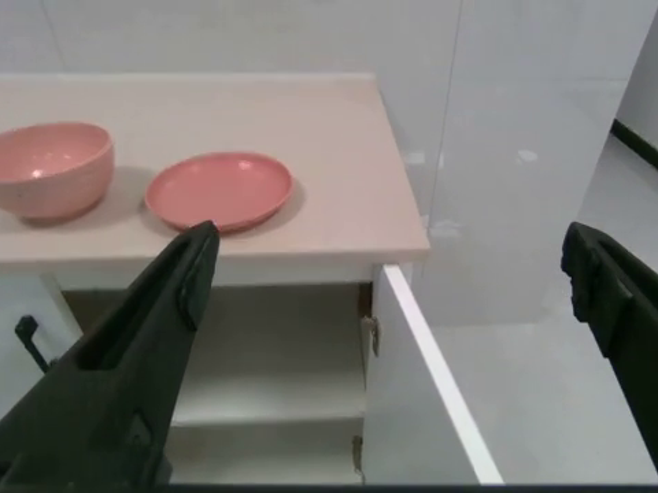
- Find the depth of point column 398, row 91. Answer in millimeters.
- 958 millimetres.
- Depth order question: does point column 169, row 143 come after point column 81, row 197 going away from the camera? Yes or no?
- Yes.
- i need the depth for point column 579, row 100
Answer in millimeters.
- 969 millimetres.
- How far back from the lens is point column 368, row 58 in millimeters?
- 913 millimetres.
